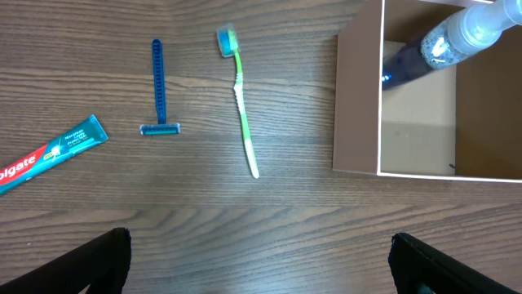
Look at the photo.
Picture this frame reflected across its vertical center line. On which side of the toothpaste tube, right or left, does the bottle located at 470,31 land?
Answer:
Left
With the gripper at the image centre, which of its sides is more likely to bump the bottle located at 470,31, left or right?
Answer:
Right
